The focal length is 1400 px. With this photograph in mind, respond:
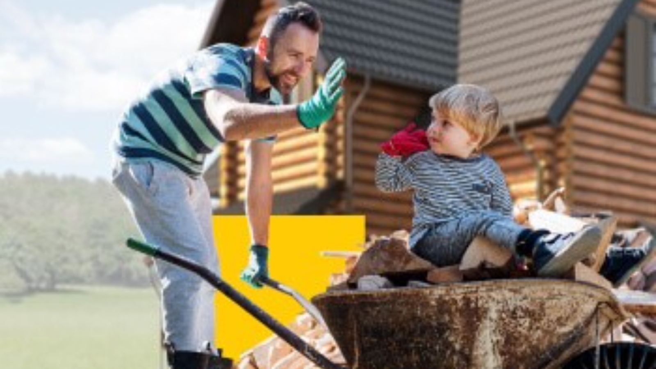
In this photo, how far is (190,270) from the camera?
4.43 meters

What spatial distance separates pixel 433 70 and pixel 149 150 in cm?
1149

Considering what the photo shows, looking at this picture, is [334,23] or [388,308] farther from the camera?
[334,23]

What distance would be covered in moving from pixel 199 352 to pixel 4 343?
49.0 ft

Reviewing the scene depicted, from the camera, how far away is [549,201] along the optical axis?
7570 mm

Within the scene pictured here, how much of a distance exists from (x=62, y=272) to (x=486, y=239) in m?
39.8

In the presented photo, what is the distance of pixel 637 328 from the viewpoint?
6.74 metres

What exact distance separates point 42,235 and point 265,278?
42.3 metres

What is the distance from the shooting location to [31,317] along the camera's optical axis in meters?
25.5

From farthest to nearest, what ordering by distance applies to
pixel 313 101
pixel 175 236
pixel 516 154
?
pixel 516 154, pixel 175 236, pixel 313 101

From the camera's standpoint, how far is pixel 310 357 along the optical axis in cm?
435

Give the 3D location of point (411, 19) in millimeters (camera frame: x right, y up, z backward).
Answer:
(1018, 2004, -16969)

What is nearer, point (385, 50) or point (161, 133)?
point (161, 133)

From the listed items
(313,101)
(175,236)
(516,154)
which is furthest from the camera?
(516,154)

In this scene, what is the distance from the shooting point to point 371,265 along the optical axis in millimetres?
4477

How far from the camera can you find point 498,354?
13.4 ft

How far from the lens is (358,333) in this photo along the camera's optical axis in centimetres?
425

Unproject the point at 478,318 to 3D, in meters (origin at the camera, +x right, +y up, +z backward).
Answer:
(0.44, -0.39, -4.08)

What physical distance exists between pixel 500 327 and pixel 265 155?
1.58 metres

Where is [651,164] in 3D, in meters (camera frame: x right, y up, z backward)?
(3.84, 0.24, -16.56)

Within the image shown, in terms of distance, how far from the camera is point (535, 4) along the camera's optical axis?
16781 millimetres

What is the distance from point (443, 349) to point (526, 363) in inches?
9.8

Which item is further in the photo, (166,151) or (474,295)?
(166,151)
